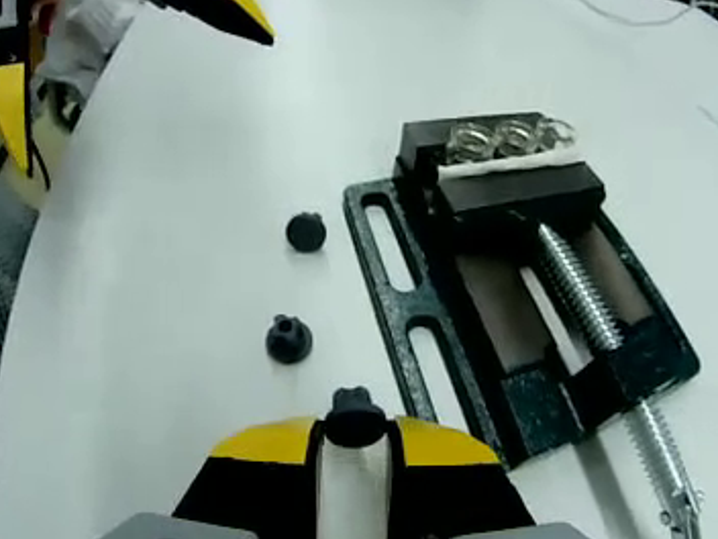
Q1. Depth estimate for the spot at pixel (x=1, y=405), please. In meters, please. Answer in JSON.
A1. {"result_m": 0.138}

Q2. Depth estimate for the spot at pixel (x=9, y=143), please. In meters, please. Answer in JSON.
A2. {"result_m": 0.119}

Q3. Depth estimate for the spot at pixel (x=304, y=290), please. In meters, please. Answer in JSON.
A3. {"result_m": 0.185}

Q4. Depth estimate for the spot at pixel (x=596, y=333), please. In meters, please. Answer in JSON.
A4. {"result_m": 0.133}

